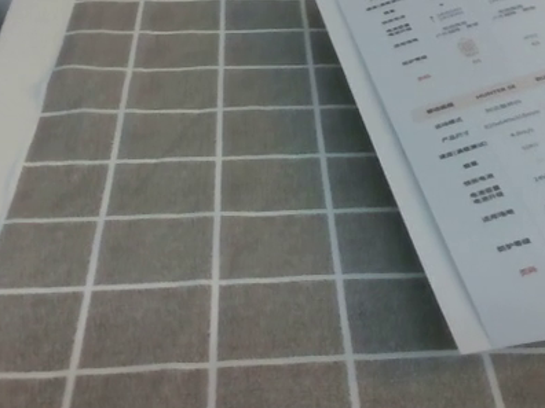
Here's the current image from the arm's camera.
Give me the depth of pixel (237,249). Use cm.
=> 35.5
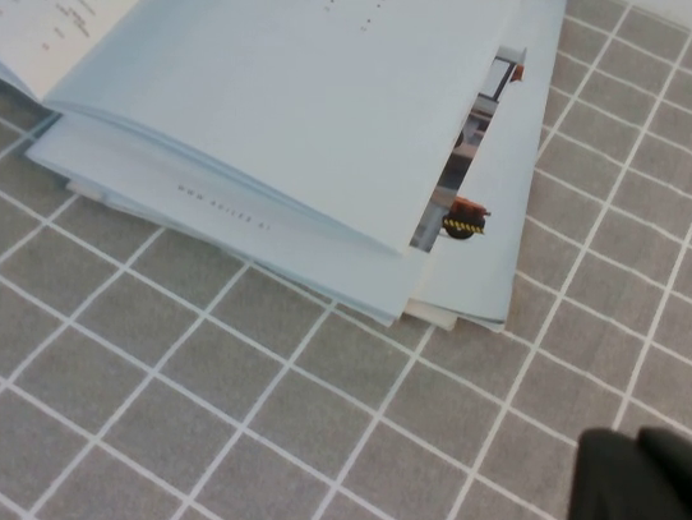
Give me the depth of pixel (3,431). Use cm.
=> 32.0
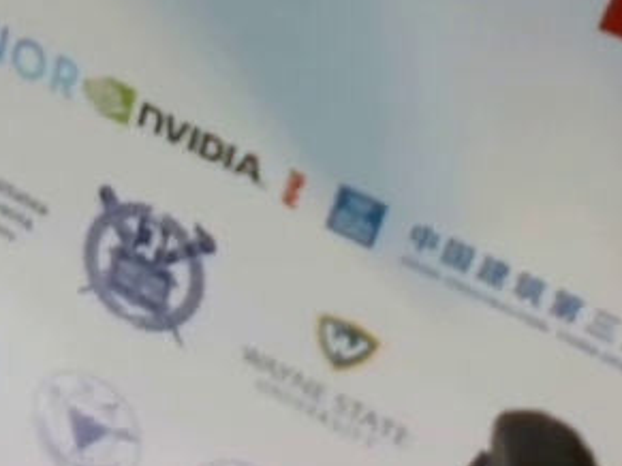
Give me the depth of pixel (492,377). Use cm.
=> 14.2
